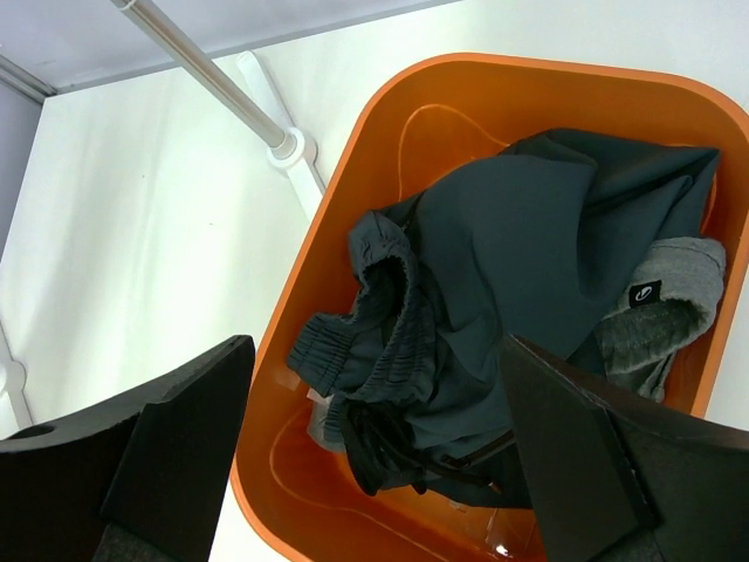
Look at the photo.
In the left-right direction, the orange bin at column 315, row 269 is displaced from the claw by 1.9 inches to the left.
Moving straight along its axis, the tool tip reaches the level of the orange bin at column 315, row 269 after 6.4 inches.
